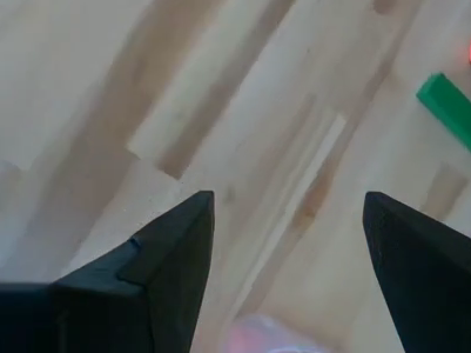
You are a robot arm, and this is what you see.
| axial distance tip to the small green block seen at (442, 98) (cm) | 21.9 |
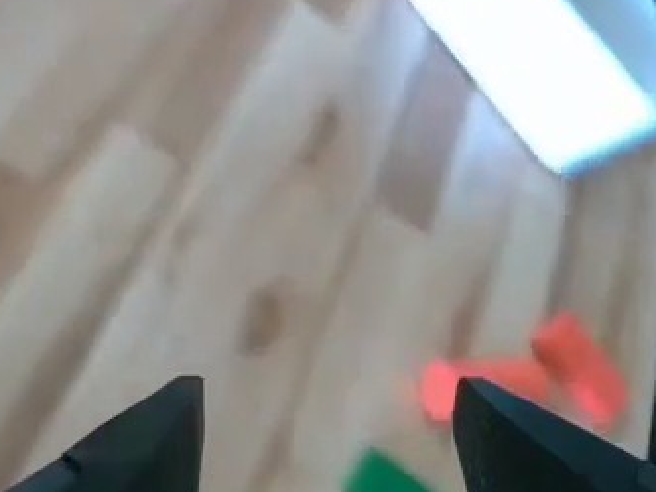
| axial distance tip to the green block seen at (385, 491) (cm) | 15.3 |
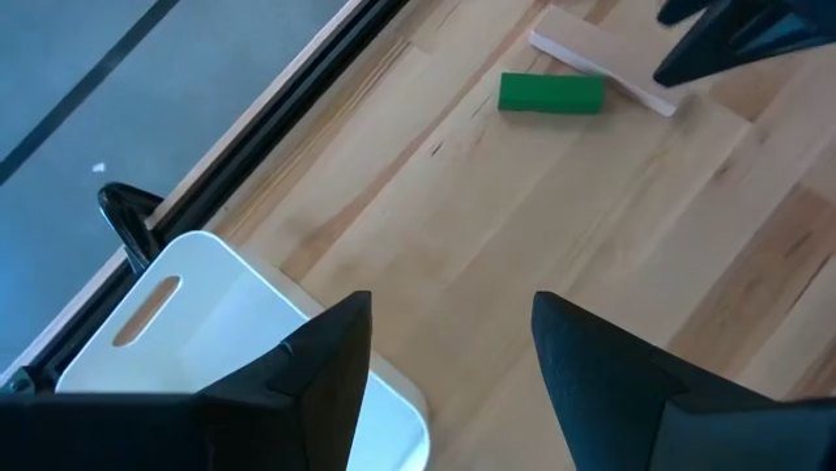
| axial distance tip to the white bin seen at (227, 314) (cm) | 18.7 |
